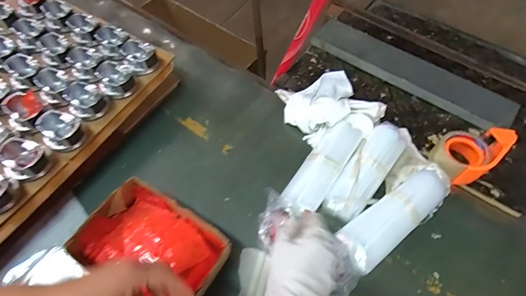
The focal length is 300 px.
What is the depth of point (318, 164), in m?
0.556
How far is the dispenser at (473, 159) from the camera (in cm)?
59.8
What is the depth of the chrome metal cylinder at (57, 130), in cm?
55.5
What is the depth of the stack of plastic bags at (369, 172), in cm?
57.6
